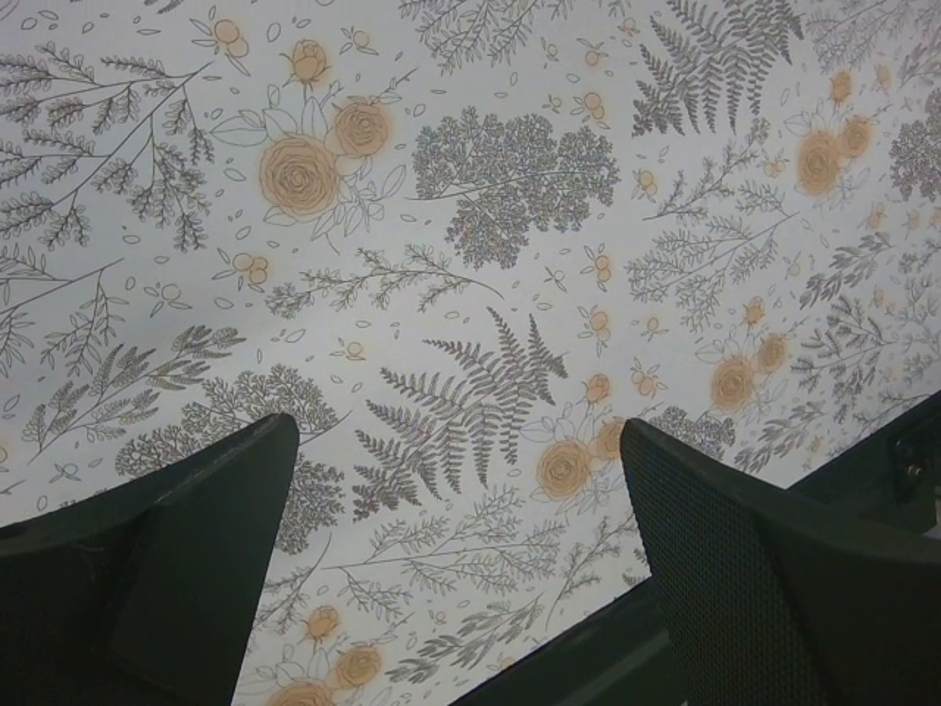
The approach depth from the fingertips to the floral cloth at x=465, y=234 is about 18.1 centimeters.
